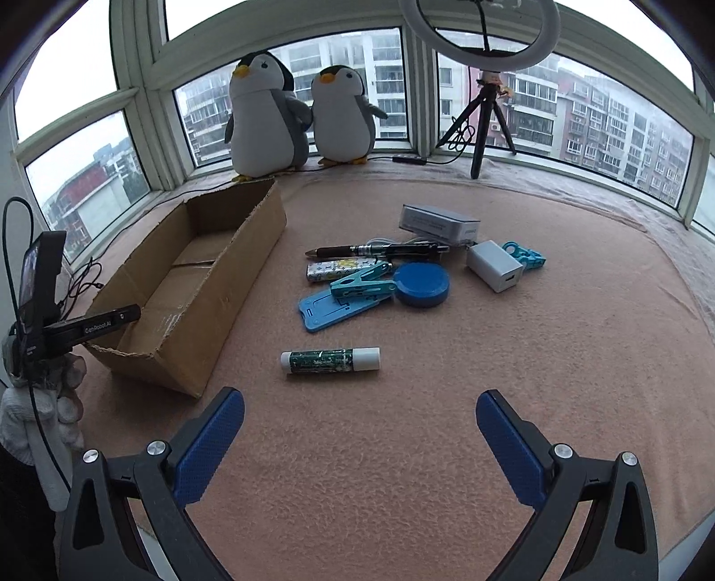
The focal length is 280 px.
1. Of the surface at <324, 86> and the surface at <210, 386>, which sits deeper in the scene? Format: JSON
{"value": "surface at <324, 86>"}
2. What's the depth of the surface at <372, 215> in this frame (cm)? Format: JSON
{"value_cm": 34.4}
3. Depth estimate for the surface at <416, 118>, please. Answer in cm. Format: JSON
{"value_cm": 46.8}
4. Ranking the surface at <258, 88> and the surface at <176, 373> by distance from the camera, which comes out farther? Format: JSON
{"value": "surface at <258, 88>"}
5. How long would a straight line from the surface at <372, 215> to the surface at <548, 503> be (cm)? Format: JSON
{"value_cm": 34.6}
